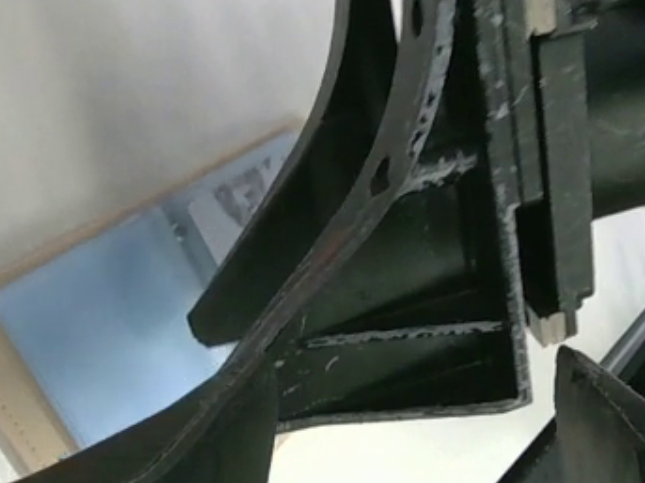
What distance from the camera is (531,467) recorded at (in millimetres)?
385

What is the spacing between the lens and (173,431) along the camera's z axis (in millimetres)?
102

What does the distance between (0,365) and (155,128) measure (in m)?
0.093

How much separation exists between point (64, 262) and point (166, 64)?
81 mm

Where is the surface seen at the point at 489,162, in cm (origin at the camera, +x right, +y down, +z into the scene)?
(3.5, -1.6, 15.0)

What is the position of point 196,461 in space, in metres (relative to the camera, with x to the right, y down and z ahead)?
(-0.016, 0.029, 0.098)

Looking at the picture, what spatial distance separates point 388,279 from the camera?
173 millimetres

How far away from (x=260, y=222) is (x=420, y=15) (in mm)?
88

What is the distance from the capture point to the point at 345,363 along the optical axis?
178 millimetres

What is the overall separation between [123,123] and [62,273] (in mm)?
56

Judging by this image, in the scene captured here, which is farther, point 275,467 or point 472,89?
point 275,467

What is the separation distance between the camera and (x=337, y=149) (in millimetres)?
211

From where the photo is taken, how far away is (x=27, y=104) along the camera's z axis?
9.30 inches

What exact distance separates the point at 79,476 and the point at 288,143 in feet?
0.729

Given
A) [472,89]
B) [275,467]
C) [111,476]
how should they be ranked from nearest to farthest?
[111,476] < [472,89] < [275,467]

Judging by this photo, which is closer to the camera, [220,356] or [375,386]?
[375,386]

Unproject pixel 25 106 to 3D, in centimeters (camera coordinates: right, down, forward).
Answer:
(-8.9, -4.1, 23.6)

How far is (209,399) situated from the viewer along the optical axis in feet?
0.379

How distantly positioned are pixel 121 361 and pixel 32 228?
0.049 metres

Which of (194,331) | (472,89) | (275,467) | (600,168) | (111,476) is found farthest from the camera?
(275,467)

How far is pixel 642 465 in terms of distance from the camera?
0.278 feet

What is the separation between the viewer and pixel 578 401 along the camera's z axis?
0.398 ft

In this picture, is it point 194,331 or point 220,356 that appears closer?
point 194,331
